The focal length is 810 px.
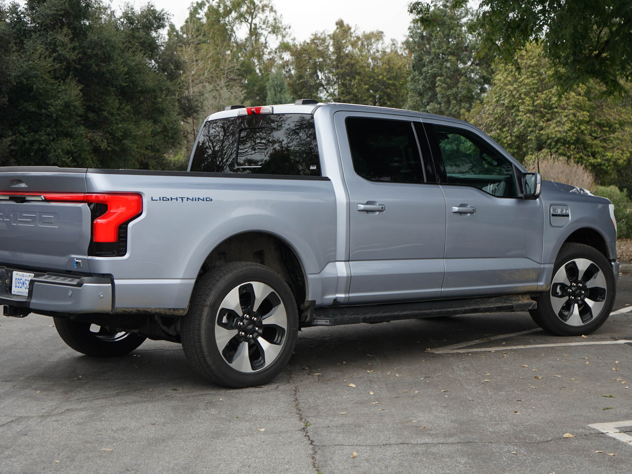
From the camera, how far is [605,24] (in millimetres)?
14519

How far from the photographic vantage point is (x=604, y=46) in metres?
14.7

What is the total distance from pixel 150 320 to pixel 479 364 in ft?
9.03

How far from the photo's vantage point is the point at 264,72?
76353 millimetres

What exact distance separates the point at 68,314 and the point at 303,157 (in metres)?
2.21

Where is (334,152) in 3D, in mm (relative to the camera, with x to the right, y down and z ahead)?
(147, -675, 6471)

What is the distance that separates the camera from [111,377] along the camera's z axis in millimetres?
6420

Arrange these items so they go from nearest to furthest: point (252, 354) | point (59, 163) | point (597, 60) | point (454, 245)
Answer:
1. point (252, 354)
2. point (454, 245)
3. point (597, 60)
4. point (59, 163)

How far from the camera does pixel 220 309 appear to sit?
5723mm

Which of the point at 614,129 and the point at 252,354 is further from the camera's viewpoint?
the point at 614,129

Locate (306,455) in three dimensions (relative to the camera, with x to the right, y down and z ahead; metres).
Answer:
(-0.05, 1.18, 4.46)

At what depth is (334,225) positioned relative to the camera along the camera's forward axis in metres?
6.32

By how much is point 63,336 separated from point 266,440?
298cm

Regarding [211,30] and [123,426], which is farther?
[211,30]

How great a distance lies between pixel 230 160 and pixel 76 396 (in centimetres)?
244

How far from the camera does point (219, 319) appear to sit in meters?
5.73

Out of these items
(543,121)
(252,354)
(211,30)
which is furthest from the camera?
(211,30)

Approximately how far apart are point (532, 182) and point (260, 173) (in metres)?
2.57

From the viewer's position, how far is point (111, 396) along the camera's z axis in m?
5.79

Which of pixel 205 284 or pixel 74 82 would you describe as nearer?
pixel 205 284

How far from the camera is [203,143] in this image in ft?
24.4

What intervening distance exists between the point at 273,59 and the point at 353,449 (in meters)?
73.0

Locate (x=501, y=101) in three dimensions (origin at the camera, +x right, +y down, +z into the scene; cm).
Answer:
(882, -644, 3831)
